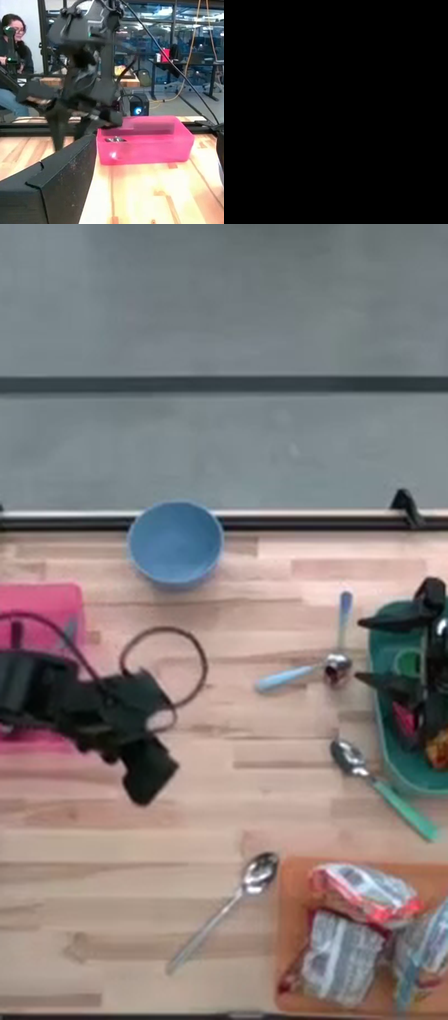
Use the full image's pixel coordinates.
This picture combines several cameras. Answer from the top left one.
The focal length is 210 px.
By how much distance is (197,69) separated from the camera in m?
4.335

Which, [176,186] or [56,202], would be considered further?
[176,186]

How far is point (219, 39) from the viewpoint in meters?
4.183

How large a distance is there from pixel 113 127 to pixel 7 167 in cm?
30.3

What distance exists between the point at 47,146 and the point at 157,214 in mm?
390

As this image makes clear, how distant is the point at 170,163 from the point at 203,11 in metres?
4.486

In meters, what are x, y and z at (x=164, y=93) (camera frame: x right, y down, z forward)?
(1.150, -0.397, 4.492)

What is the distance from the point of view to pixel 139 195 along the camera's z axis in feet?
1.414

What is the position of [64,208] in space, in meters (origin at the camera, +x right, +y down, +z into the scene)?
(-0.016, 0.033, 0.076)

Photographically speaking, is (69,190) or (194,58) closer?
(69,190)

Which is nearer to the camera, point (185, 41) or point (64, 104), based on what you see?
point (64, 104)

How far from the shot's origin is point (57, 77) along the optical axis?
1785 mm

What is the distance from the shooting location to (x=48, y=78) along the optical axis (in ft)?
5.797

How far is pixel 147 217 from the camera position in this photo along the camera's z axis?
37.7cm

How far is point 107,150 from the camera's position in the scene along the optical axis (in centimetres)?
52.6

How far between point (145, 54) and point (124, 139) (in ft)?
12.773

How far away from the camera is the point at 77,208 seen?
0.086m
